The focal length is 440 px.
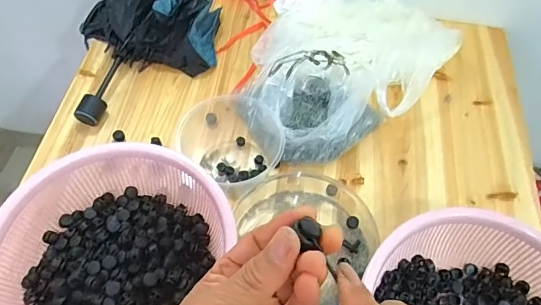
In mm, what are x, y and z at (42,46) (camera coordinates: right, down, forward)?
(-745, -346, 1458)

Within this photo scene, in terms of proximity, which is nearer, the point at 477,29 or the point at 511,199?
the point at 511,199

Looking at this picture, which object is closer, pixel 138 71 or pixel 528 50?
pixel 138 71

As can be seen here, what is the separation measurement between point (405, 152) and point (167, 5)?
453 mm

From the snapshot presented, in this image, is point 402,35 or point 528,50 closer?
point 402,35

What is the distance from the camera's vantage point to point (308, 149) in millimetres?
662

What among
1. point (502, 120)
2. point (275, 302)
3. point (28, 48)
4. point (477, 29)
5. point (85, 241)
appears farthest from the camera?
point (28, 48)

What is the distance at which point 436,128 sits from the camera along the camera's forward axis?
2.342 feet

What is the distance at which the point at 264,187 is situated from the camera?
65.3 centimetres

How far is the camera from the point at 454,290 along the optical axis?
572 millimetres

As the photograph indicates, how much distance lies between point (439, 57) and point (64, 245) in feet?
2.078

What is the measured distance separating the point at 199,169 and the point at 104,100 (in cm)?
27.5

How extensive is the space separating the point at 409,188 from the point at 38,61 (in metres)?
1.320

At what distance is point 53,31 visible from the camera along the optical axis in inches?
57.42

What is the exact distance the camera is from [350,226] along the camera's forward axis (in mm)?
621

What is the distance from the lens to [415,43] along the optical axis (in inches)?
29.09

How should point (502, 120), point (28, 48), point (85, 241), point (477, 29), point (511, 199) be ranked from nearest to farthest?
point (85, 241)
point (511, 199)
point (502, 120)
point (477, 29)
point (28, 48)

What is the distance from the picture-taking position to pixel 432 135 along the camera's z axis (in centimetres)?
70.7

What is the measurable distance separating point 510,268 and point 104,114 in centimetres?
64.3

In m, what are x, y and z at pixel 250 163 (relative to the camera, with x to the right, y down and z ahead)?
(-0.031, 0.017, 0.681)

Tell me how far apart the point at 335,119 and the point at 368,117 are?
0.254ft

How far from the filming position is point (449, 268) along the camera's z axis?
1.921ft

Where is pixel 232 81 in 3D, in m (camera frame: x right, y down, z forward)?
(-0.065, -0.124, 0.762)
